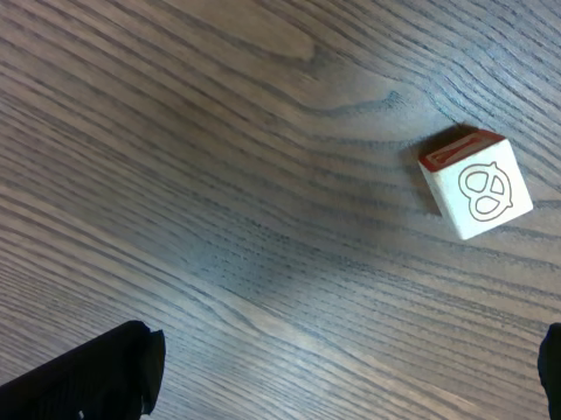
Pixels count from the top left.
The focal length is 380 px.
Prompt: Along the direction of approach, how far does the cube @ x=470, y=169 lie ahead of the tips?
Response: 6.0 centimeters

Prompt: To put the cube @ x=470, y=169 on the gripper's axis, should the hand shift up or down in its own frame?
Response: up

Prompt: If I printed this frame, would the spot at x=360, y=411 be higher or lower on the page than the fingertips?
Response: lower

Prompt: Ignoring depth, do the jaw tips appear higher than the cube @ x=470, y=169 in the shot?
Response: no

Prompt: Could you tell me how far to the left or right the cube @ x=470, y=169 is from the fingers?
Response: 4.9 centimeters to the right

